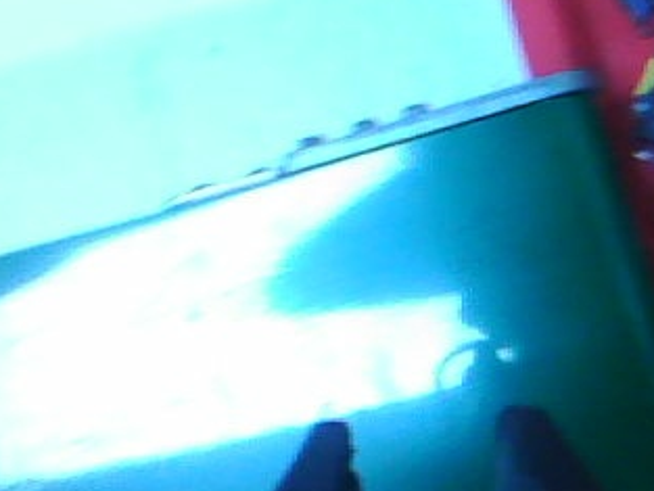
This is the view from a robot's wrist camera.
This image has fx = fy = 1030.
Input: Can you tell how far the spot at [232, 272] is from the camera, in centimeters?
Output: Around 25.6 centimeters.
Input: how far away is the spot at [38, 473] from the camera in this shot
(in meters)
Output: Around 0.264 meters.
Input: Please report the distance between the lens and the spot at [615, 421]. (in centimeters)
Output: Around 23.7 centimeters.
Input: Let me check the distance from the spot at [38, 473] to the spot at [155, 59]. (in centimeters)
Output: Around 14.0 centimeters.
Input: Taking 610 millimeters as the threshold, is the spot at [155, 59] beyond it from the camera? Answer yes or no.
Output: No.
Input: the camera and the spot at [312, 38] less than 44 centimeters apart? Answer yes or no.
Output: Yes.
